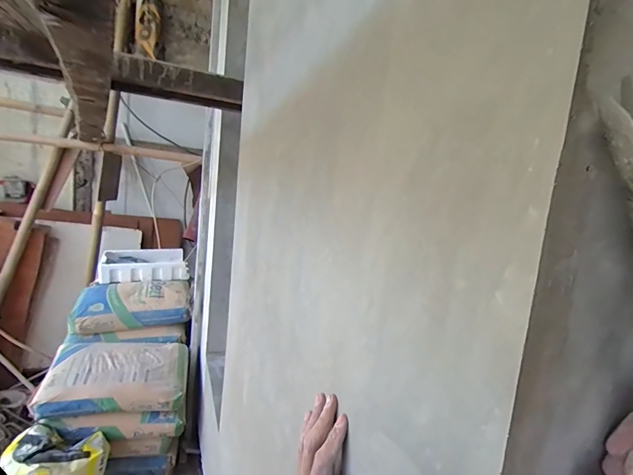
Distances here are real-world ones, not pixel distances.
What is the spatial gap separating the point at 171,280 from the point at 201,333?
42.4 centimetres

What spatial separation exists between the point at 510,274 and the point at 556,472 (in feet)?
0.43

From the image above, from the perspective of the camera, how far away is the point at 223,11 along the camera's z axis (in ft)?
5.11

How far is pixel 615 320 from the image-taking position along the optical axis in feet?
0.69

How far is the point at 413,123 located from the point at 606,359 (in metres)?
0.21

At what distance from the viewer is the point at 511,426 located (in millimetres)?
193

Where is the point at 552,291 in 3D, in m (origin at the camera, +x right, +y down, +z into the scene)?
(0.127, 0.029, 0.188)

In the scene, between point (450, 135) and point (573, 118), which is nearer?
point (573, 118)

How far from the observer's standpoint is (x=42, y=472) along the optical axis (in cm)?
123.6

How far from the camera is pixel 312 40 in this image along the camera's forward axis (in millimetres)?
515

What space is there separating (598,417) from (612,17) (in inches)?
9.09

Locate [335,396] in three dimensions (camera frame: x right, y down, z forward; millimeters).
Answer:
(22, 178, 390)

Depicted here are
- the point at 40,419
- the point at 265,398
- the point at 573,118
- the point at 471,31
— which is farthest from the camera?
the point at 40,419

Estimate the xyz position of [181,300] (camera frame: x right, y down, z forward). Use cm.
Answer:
(-71.0, 32.8, 183.0)

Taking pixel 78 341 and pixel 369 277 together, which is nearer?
pixel 369 277

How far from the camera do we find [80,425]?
139.6 cm

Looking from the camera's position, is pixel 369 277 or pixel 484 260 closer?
pixel 484 260

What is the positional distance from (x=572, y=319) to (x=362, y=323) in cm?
18.3

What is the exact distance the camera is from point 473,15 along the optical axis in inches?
8.92

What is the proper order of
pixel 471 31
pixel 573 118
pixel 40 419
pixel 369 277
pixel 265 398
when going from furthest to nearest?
pixel 40 419, pixel 265 398, pixel 369 277, pixel 471 31, pixel 573 118

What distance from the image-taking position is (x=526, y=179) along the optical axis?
189 millimetres

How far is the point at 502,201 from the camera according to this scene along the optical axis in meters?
0.20

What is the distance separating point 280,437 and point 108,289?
1.64 meters
